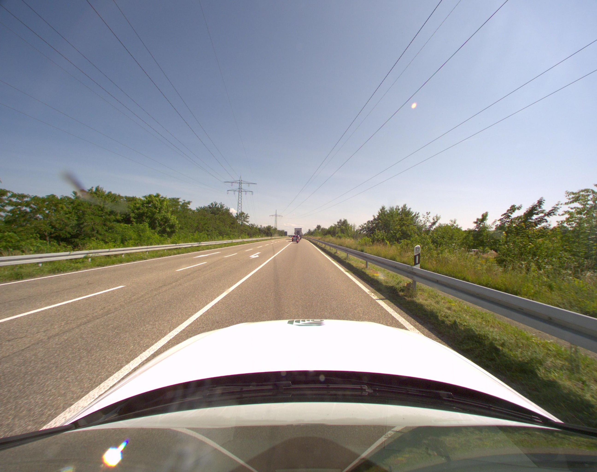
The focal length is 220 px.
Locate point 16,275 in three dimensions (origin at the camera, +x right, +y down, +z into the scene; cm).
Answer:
(-974, 138, 759)

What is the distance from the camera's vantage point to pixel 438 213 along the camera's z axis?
2796 cm

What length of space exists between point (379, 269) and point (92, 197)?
84.2 ft

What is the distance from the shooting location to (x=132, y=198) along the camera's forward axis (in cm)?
2802

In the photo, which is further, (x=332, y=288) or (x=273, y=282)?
(x=273, y=282)

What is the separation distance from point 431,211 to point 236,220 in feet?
171

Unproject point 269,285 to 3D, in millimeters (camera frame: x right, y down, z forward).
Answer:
(-1005, 1536, 6832)

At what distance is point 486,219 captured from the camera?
65.3ft

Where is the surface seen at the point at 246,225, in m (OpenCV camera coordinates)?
(-17.68, -2.85, 69.82)

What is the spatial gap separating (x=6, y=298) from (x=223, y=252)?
14.5 m

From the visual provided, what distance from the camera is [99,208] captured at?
788 inches

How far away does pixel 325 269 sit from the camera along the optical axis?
9607 millimetres

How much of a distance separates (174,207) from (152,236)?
12.4 metres

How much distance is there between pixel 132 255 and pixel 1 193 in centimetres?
1732

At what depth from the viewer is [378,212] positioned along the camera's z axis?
1647 inches

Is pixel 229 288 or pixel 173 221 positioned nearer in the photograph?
pixel 229 288

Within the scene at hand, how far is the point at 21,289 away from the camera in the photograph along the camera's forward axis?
6443 millimetres

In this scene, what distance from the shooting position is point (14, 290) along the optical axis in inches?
251

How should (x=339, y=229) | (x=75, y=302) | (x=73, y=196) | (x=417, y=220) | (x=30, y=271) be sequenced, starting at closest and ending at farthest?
(x=75, y=302) → (x=30, y=271) → (x=73, y=196) → (x=417, y=220) → (x=339, y=229)

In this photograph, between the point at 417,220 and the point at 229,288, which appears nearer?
the point at 229,288

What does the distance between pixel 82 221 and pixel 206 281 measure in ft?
64.8

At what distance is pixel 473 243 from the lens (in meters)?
20.5

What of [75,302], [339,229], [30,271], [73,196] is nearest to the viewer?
[75,302]
